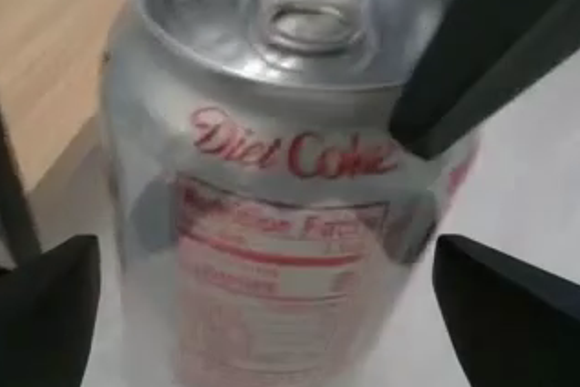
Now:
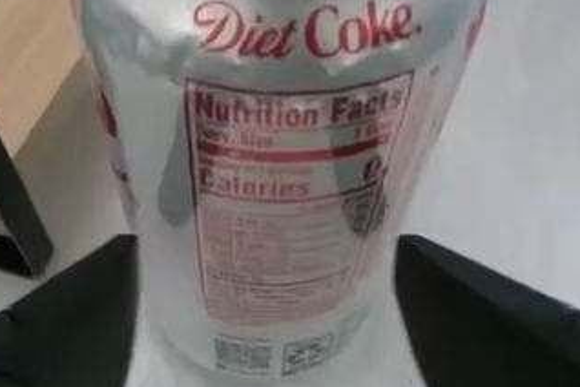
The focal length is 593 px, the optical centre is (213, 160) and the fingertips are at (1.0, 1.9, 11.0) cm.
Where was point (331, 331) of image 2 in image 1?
out of view
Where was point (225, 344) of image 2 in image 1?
out of view
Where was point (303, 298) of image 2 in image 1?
out of view
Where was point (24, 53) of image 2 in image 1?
[49, 95]
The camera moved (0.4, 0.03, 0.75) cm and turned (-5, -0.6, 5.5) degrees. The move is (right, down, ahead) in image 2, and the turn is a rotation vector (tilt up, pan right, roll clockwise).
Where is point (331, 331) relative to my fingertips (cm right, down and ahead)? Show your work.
In image 1: out of view, so can't triangulate
Depth ≈ 13.8 cm
Right of the camera = (x - centre x) * depth / focal length = (331 - 213) * 13.8 / 593 = 2.7 cm
Down from the camera = (y - centre y) * depth / focal length = (331 - 160) * 13.8 / 593 = 4.0 cm
Offset = (right, down, depth) - fingertips = (2.7, 4.0, 13.8) - (1.0, 1.9, 11.0) = (1.7, 2.1, 2.8) cm
Would closing now pinch that exact spot? no
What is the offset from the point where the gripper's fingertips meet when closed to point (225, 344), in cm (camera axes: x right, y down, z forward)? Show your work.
In image 1: out of view, so can't triangulate
Depth ≈ 13.7 cm
Right of the camera = (x - centre x) * depth / focal length = (225 - 213) * 13.7 / 593 = 0.3 cm
Down from the camera = (y - centre y) * depth / focal length = (344 - 160) * 13.7 / 593 = 4.3 cm
Offset = (right, down, depth) - fingertips = (0.3, 4.3, 13.7) - (1.0, 1.9, 11.0) = (-0.7, 2.4, 2.7) cm
Would closing now pinch that exact spot? no
